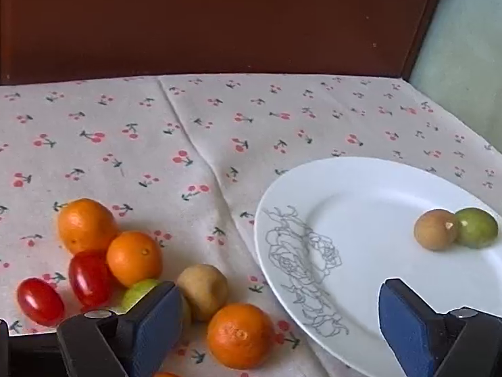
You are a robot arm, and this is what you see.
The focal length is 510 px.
The distance between the lens and the green fruit at x=478, y=227 is 12.9 in.
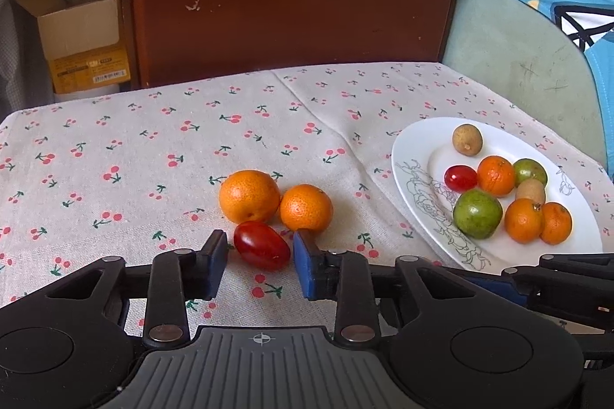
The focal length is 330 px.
The distance between the lens and the cardboard box is 14.9 in.
